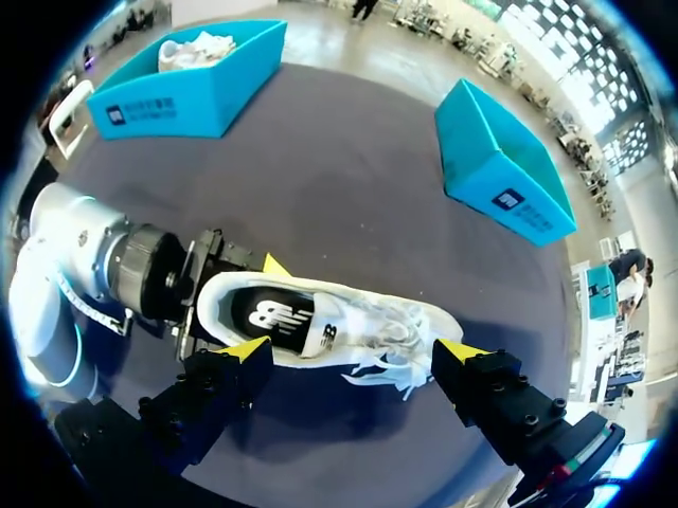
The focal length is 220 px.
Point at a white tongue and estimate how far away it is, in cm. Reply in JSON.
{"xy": [328, 322], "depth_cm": 15.6}
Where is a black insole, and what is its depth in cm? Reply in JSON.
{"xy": [277, 312], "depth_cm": 20.4}
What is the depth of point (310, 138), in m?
0.33
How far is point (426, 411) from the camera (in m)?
0.26
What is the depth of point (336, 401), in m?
0.23
